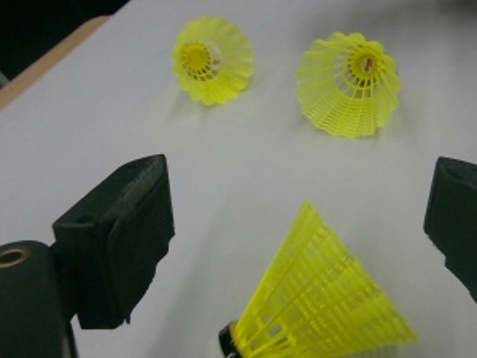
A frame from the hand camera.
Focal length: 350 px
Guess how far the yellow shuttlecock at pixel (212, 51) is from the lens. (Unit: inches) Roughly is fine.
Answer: 11in
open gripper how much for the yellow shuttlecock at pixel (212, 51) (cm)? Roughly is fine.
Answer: 6cm
